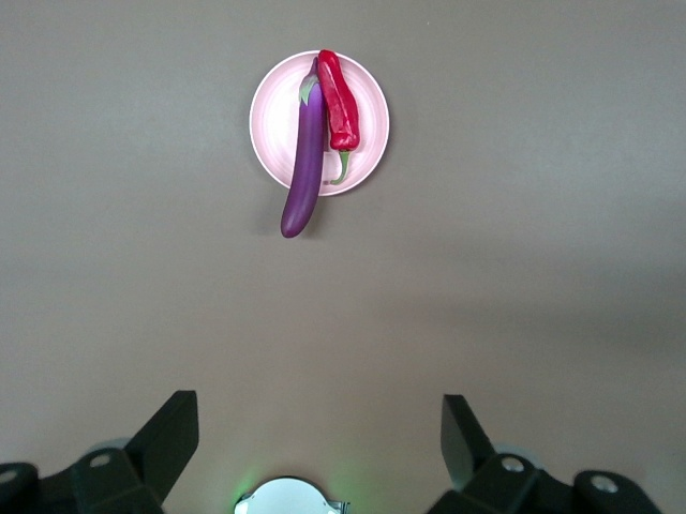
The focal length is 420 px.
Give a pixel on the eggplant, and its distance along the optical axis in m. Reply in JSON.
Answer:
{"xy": [306, 160], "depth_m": 0.566}

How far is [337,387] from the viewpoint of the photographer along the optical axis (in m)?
0.694

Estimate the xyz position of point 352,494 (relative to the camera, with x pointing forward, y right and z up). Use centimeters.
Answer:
(73.5, 1.0, -41.4)

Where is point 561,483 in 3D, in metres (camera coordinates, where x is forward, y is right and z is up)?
(0.106, 0.055, -0.057)

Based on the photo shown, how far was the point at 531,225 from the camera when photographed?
64.0 centimetres

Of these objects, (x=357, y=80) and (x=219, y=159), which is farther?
(x=219, y=159)

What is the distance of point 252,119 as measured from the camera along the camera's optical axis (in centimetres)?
58.8

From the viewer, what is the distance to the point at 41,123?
2.018ft

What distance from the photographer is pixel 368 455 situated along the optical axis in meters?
0.719

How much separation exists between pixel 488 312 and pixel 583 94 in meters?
0.353

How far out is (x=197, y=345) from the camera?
26.84 inches

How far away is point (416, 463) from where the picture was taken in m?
0.721

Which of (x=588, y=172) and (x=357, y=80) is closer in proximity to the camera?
(x=357, y=80)

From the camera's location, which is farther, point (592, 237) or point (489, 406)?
point (489, 406)

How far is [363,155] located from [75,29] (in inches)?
17.72

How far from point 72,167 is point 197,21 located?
289 mm

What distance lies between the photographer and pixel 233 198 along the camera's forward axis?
63.5cm

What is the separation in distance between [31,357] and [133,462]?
75.0cm
